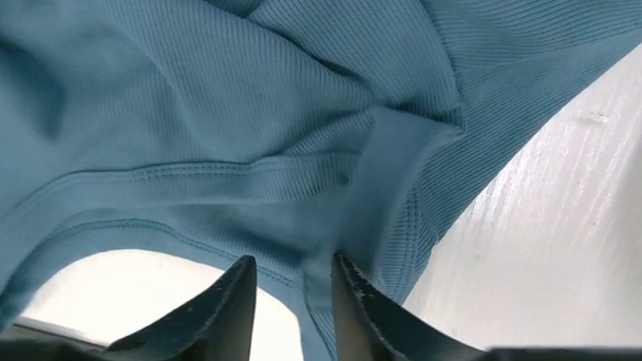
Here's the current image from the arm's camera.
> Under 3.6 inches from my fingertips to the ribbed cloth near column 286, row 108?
yes
